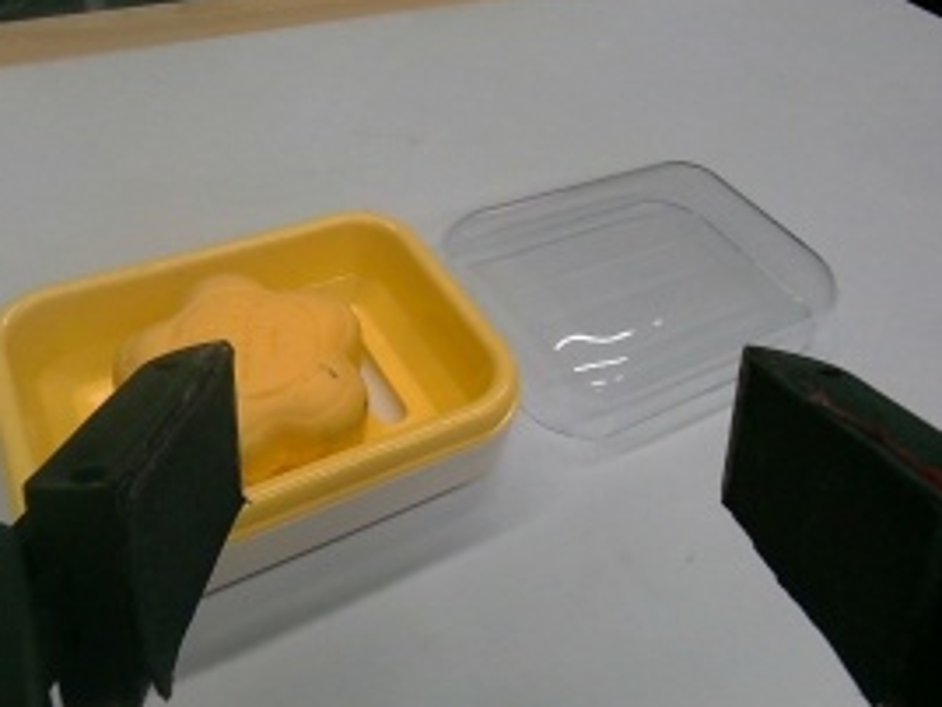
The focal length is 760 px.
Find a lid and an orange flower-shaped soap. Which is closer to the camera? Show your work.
Lid: pixel (635, 271), depth ≈ 29.7 cm
Orange flower-shaped soap: pixel (288, 330), depth ≈ 19.6 cm
Depths: 19.6 < 29.7
Closer: orange flower-shaped soap
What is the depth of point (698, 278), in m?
0.30
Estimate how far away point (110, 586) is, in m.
0.07
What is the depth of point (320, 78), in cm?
37.6
